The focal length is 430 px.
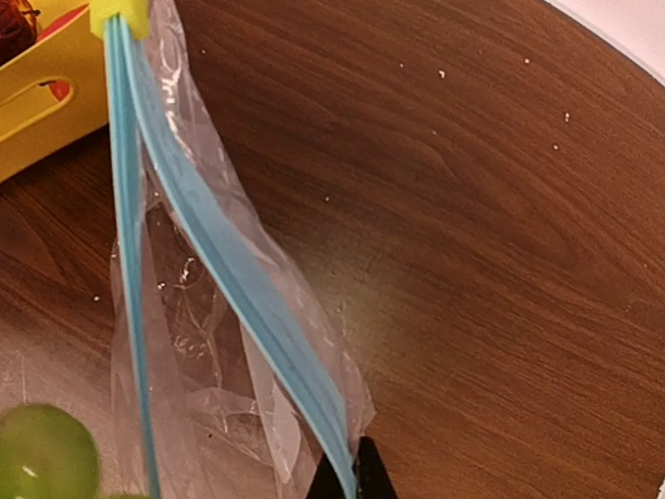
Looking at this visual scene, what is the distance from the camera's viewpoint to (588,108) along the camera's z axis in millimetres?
308

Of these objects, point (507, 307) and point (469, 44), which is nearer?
point (507, 307)

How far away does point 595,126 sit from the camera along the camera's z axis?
30.5 centimetres

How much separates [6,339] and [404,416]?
0.879 ft

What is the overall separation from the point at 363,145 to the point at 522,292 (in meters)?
0.146

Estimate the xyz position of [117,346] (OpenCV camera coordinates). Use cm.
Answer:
(-13.2, 6.1, 23.7)

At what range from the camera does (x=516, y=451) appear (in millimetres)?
244

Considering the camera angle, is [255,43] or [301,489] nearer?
[301,489]

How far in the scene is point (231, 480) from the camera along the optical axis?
22.6cm

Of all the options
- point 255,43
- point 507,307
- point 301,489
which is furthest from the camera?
point 255,43

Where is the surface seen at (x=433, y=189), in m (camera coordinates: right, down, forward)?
(0.067, -0.040, 0.277)

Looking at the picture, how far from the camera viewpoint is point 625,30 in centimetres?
33.0

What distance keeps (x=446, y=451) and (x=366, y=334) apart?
0.092m

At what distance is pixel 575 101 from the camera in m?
0.308

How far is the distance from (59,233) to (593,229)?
15.16 inches

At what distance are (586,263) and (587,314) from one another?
3.8cm

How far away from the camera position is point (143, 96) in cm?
6.1

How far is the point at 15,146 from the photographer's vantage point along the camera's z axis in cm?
21.2

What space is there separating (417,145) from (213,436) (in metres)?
0.229

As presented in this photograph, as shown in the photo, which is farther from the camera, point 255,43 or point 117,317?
point 255,43

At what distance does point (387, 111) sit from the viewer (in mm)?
287

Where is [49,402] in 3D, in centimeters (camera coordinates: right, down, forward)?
(-18.5, 10.2, 22.5)

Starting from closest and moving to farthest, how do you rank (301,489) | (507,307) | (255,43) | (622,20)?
(301,489)
(507,307)
(255,43)
(622,20)
